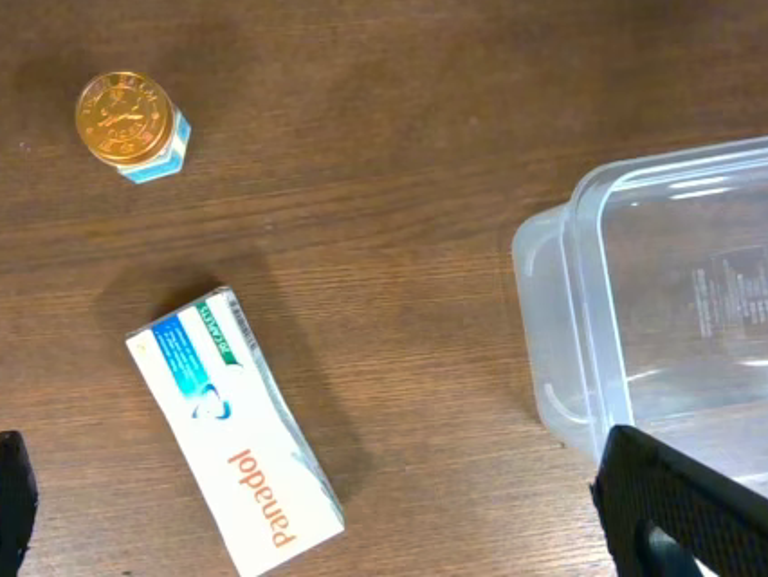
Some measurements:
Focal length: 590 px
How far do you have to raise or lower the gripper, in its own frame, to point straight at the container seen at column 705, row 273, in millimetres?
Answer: 67 millimeters down
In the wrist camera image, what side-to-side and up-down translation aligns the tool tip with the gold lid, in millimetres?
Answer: 81 millimeters to the left / 17 millimeters up
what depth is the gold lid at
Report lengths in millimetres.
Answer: 243 millimeters
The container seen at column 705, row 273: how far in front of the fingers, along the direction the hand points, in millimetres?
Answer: 193 millimeters
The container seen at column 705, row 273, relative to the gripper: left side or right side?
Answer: Right
